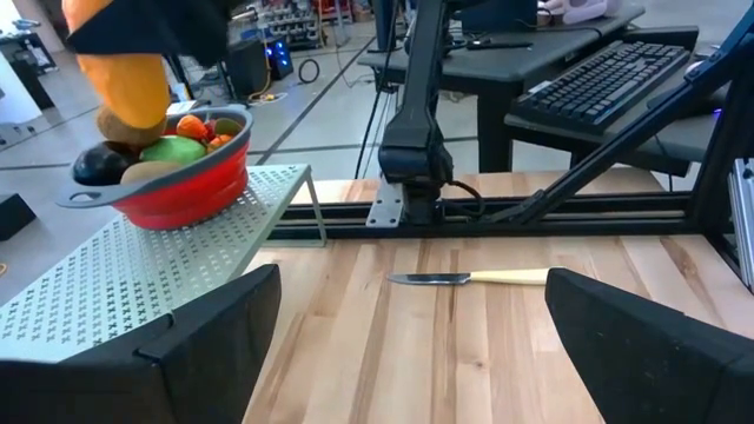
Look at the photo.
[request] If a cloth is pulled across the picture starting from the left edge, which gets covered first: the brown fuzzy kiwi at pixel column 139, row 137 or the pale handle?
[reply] The brown fuzzy kiwi
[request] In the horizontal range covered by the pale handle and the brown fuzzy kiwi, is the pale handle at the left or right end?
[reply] Right
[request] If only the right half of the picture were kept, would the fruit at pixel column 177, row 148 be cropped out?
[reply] Yes
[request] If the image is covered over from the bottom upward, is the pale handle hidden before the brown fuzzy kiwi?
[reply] Yes
